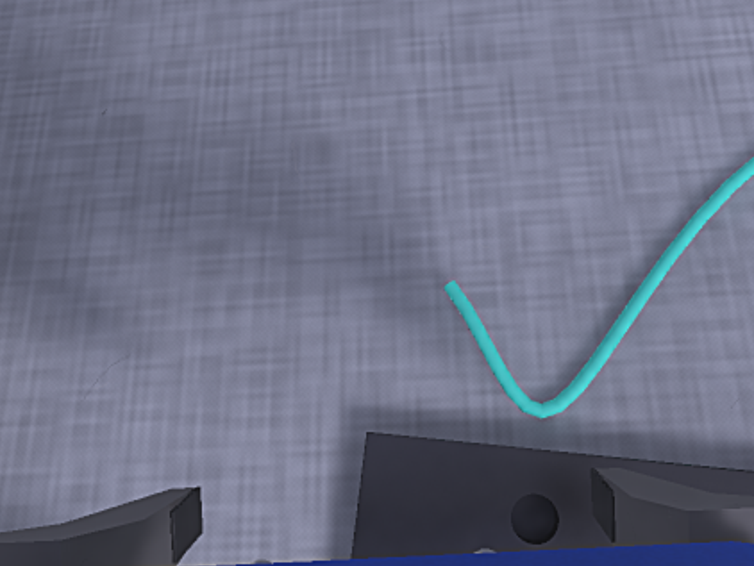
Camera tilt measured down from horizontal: 71°
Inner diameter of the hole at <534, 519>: 1.5 cm
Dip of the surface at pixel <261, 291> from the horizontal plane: 0°
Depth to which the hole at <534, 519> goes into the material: 1.0 cm
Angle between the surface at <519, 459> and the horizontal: 0°
